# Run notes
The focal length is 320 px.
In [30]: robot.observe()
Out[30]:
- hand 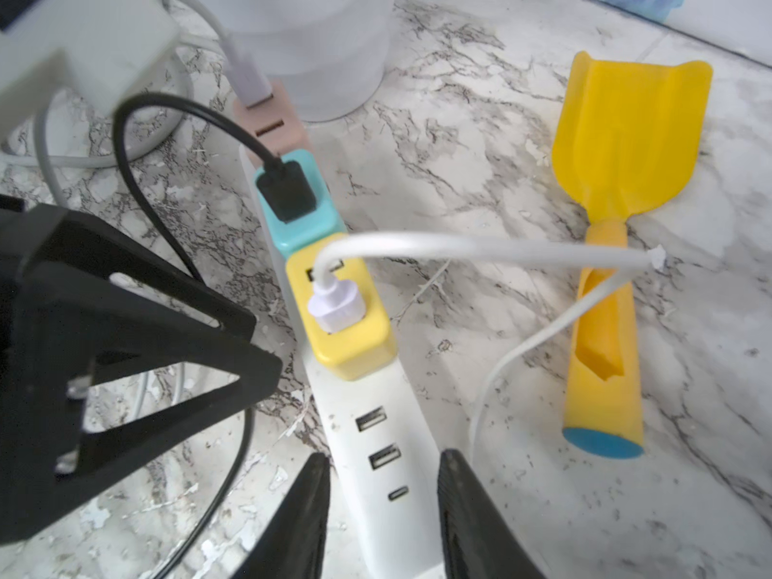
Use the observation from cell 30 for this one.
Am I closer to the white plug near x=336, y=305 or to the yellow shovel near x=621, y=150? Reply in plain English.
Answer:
The white plug is closer.
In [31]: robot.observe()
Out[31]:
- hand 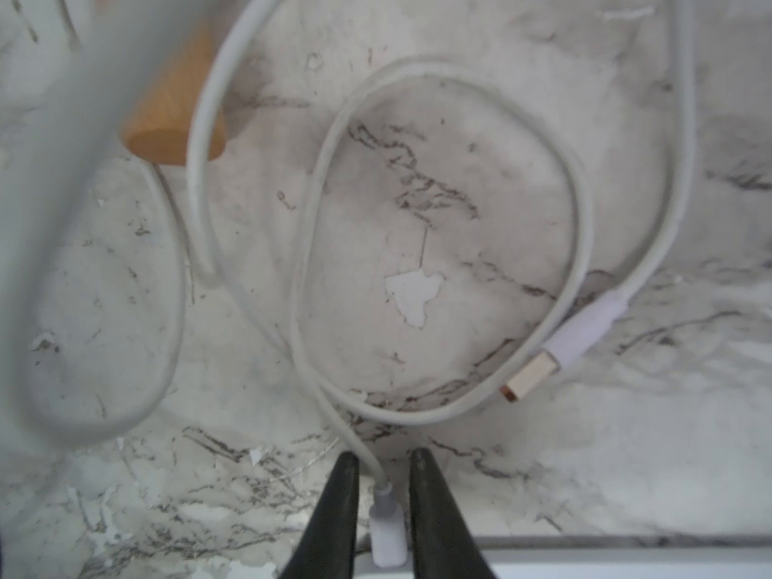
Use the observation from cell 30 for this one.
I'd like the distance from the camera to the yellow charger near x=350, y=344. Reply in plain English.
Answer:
Roughly 9.9 cm.
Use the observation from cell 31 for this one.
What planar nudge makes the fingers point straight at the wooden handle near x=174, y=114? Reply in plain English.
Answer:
4.4 cm to the left and 8.8 cm up in the end effector's frame.
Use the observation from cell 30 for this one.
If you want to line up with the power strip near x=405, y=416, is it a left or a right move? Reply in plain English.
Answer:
Looks like right.
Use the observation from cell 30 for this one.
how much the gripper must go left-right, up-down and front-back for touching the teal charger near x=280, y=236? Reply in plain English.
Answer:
Shift 3.5 cm to the left, 5.2 cm up and 4.8 cm forward.
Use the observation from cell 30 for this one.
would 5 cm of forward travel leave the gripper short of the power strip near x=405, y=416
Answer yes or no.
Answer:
No.
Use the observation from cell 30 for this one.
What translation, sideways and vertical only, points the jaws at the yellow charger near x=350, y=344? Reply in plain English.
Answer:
Move 0.8 cm to the left and 2.9 cm up.
